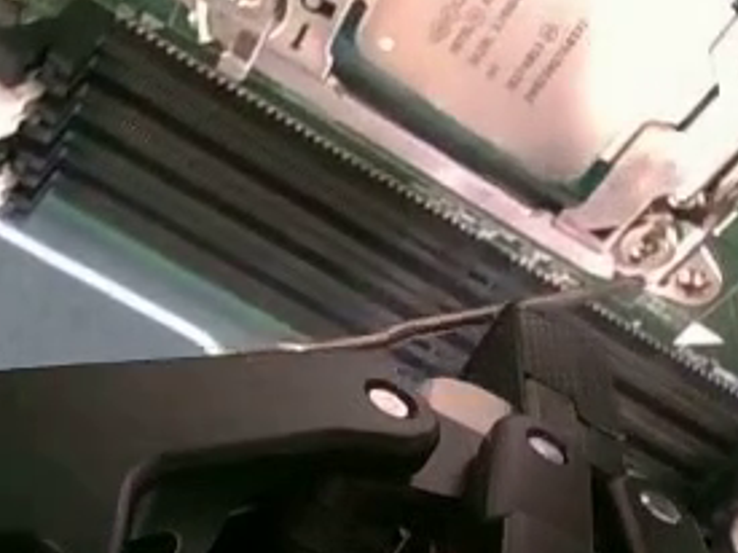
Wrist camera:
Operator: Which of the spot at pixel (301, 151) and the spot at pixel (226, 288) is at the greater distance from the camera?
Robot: spot at pixel (226, 288)
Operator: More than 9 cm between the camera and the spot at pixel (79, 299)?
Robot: yes
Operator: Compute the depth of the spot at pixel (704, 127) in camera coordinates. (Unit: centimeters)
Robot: 14.6
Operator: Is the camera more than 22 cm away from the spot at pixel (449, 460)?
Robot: no
